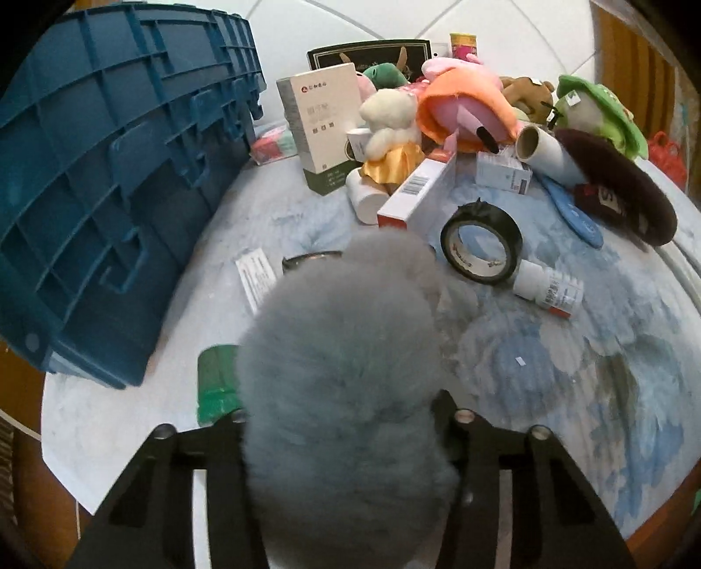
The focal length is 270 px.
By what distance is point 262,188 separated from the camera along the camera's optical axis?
0.333 meters

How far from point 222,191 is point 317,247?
0.217 m

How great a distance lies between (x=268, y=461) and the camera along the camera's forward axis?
6.4 cm

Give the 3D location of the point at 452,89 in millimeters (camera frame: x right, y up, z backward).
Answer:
(108, 219, -205)

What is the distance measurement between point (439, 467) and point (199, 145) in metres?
0.291

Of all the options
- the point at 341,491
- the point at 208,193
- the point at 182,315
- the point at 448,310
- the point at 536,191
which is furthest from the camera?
the point at 208,193

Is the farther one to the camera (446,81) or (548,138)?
(446,81)

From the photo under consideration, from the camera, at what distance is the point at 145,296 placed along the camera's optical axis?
0.168 meters

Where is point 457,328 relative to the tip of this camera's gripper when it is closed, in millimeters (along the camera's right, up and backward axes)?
(67, 15, -28)

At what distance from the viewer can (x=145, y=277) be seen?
6.46 inches

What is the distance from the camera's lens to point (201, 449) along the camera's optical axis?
6.6cm

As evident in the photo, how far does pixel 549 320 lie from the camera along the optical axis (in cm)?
14.7

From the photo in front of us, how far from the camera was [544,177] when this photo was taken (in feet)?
0.750

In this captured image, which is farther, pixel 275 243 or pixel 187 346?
pixel 275 243

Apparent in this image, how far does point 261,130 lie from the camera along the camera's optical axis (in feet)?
1.885

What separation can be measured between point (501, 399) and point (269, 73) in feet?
2.775

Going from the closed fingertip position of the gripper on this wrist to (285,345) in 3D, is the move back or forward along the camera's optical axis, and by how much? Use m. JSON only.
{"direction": "back", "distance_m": 0.052}

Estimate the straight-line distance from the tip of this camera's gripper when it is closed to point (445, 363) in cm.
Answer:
5.8

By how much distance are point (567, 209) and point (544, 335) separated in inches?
5.89

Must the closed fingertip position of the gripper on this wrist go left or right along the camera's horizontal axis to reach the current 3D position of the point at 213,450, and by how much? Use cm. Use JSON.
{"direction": "left", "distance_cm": 4.0}

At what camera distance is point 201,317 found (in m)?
0.203

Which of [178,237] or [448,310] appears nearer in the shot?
[448,310]

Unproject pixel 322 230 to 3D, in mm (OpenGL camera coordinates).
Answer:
(-26, 61, -243)

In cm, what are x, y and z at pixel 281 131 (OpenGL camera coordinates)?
(-11.3, 26.8, -36.8)

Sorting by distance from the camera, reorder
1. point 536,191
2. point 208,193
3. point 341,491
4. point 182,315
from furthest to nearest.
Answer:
point 208,193
point 536,191
point 182,315
point 341,491

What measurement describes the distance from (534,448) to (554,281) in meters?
0.123

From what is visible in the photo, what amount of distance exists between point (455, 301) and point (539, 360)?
0.229ft
